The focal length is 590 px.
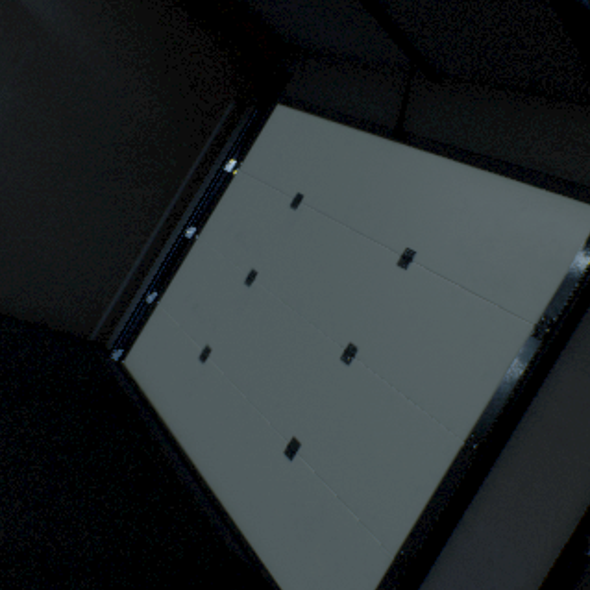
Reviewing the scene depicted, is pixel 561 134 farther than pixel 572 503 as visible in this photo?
Yes

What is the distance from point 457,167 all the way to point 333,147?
854 millimetres

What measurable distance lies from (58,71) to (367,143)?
1.83 m

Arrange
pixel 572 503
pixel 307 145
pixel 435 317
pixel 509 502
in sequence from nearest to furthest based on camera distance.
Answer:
pixel 572 503 → pixel 509 502 → pixel 435 317 → pixel 307 145

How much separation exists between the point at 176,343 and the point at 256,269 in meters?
0.72

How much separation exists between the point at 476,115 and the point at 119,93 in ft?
7.05

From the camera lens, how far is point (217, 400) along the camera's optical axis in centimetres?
330

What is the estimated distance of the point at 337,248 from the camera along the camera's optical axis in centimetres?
307

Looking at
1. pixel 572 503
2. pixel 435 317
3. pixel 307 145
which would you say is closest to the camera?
pixel 572 503

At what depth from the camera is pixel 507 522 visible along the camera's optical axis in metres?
2.16

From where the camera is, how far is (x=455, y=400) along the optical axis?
2.39 m

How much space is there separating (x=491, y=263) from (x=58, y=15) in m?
2.68

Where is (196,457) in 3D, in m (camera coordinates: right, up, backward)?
(-0.52, -0.85, -3.26)

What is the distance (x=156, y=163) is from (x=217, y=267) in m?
0.86

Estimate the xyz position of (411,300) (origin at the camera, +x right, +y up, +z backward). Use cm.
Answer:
(52, -1, -267)

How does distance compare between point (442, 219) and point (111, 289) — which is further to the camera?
point (111, 289)

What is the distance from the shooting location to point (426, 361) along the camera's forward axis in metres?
2.53

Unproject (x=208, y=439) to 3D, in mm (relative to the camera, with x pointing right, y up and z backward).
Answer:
(-463, -751, -3248)

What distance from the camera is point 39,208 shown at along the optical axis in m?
3.60

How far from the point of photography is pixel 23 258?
12.1 ft

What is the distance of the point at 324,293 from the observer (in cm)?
303

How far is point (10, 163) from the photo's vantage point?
3.39 m

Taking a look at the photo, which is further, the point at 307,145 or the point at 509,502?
the point at 307,145
